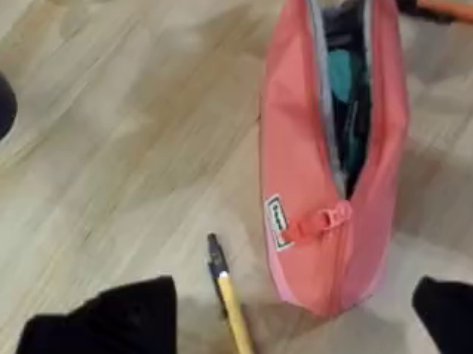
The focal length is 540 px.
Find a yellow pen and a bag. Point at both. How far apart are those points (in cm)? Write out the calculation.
Yellow pen: pixel (215, 254), depth: about 40.7 cm
Bag: pixel (334, 101), depth: about 36.4 cm
Offset in the image plane: about 12.8 cm
Depth offset = 40.7 - 36.4 = 4.3 cm
Total distance = sqrt(offset in the image plane^2 + depth offset^2) = sqrt(12.8^2 + 4.3^2) = 13.5 cm
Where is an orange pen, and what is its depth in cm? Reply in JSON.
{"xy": [426, 8], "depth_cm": 42.7}
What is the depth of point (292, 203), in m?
0.354
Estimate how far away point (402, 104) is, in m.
0.337
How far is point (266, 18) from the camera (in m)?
0.449
